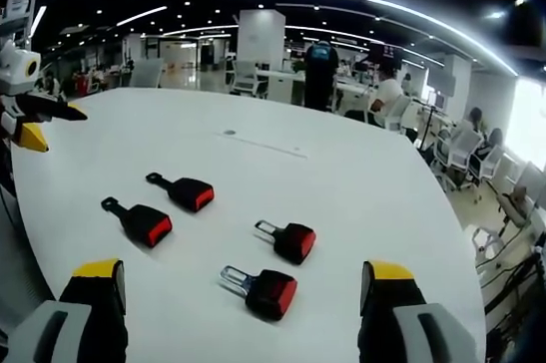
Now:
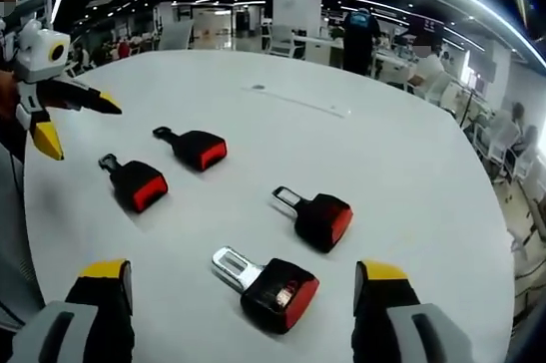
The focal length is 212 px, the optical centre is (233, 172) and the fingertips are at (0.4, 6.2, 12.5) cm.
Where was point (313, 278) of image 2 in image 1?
[293, 279]
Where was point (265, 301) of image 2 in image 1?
[263, 297]
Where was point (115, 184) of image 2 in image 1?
[124, 225]
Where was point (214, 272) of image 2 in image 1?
[221, 285]
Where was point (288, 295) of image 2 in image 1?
[278, 291]
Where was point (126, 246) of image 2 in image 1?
[145, 273]
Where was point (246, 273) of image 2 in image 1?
[245, 283]
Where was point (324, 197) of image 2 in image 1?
[294, 226]
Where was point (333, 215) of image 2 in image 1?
[301, 238]
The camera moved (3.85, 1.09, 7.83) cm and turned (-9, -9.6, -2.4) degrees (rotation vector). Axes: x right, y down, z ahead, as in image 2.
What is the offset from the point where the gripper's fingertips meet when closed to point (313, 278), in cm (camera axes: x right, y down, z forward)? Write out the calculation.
Match in image 1: (293, 279)
Lens distortion: too large to triangulate
Depth ~ 14.3 cm
Right of the camera ~ 6.3 cm
Down from the camera ~ 8.3 cm
Offset = (right, down, depth) - fingertips = (6.3, 8.3, 14.3) - (0.4, 6.2, 12.5) = (5.9, 2.1, 1.8) cm
Between the fingers? no
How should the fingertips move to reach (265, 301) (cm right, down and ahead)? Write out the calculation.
Match in image 1: (263, 297)
Lens distortion: too large to triangulate
Depth ~ 13.2 cm
Right of the camera ~ 2.3 cm
Down from the camera ~ 9.4 cm
Offset = (right, down, depth) - fingertips = (2.3, 9.4, 13.2) - (0.4, 6.2, 12.5) = (1.9, 3.2, 0.7) cm
Between the fingers? no
